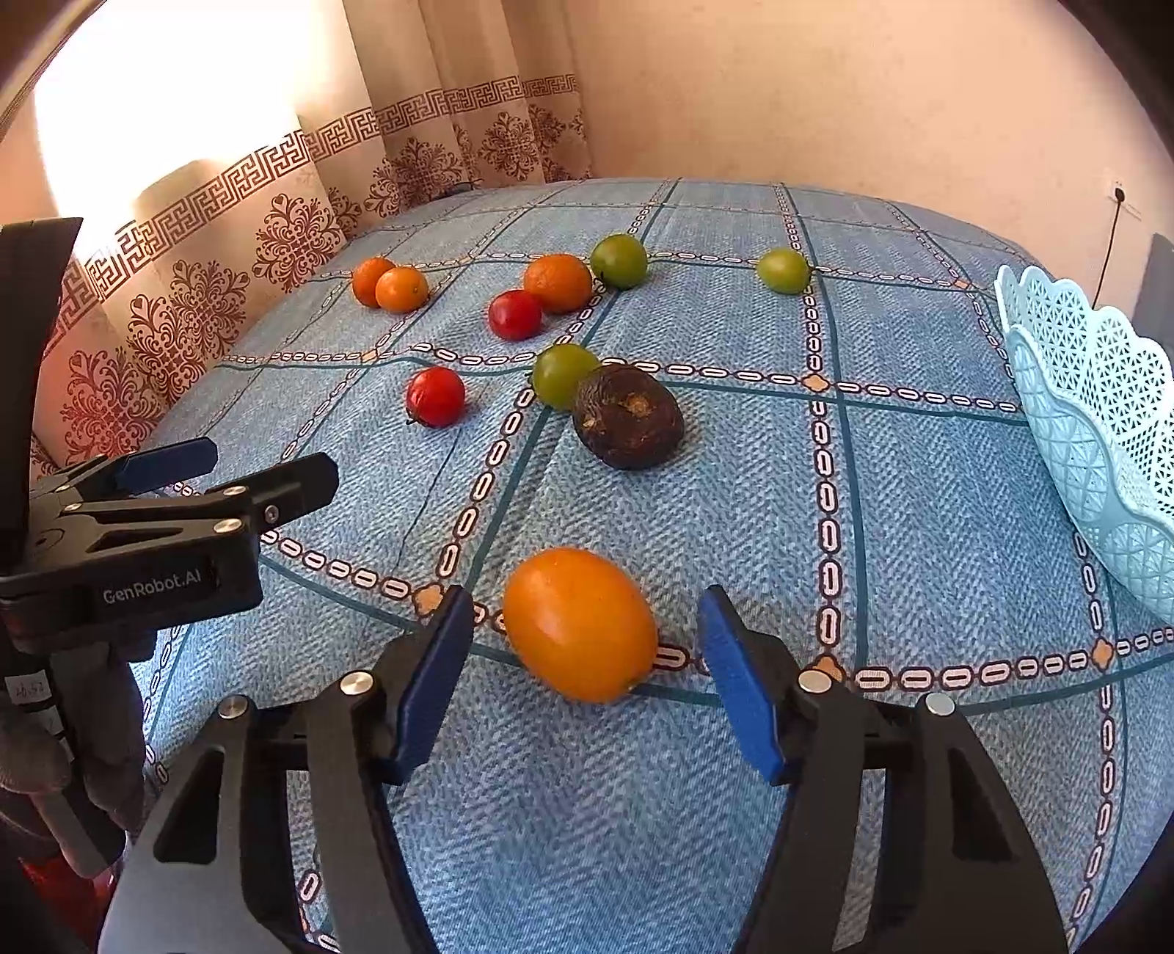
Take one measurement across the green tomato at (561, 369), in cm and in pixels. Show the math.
Actual size ≈ 2.7 cm
Edges: (542, 401), (578, 345)
Size in pixels = √((578 − 542)² + (401 − 345)²) = 67 px
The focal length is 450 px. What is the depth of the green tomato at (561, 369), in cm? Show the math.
Distance from the camera = focal length × actual size ÷ size in pixels = 450 × 2.7 ÷ 67 = 18.1 cm
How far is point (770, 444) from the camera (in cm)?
16.4
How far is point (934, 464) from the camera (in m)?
0.142
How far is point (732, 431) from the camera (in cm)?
17.2
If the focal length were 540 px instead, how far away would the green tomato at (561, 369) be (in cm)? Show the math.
Distance from the camera = focal length × actual size ÷ size in pixels = 540 × 2.7 ÷ 67 = 21.8 cm
